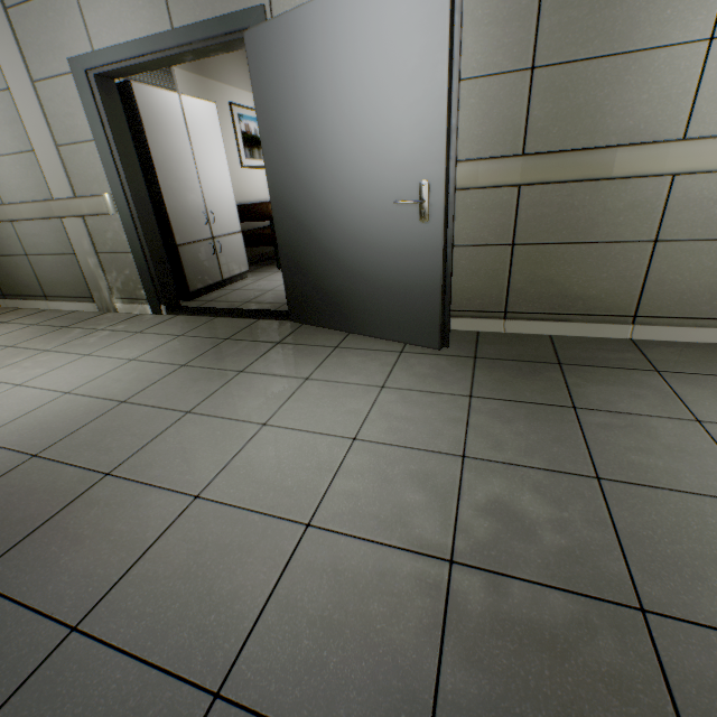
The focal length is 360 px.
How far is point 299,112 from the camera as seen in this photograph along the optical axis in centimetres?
236

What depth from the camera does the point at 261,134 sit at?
260cm

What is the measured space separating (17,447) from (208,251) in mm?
3138

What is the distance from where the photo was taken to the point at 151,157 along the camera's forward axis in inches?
142

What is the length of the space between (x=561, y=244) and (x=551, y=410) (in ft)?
4.06

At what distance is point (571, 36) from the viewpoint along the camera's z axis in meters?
1.95

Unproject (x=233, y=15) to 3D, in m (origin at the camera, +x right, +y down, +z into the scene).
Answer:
(-0.84, -2.31, 2.41)

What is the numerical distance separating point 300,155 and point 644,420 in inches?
101

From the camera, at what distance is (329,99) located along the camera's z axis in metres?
2.20

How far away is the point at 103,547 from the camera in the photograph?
4.15 ft

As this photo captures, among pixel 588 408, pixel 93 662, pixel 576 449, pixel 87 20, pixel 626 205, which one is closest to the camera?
pixel 93 662

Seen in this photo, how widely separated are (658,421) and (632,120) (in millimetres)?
1680

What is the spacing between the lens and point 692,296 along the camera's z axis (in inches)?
89.7

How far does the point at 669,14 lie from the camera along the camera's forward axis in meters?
1.81

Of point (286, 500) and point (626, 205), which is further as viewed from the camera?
point (626, 205)

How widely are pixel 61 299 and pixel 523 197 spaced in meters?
5.04

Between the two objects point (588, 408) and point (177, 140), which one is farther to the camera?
point (177, 140)

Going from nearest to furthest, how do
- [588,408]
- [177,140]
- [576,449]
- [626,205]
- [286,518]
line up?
[286,518] → [576,449] → [588,408] → [626,205] → [177,140]

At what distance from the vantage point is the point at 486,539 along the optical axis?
119 centimetres

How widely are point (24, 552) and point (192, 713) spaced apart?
0.91 m

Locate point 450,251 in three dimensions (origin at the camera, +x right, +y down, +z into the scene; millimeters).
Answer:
(568, -658, 2205)

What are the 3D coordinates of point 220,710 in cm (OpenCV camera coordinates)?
(-32, 82, 84)

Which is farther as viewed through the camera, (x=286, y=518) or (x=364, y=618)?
(x=286, y=518)
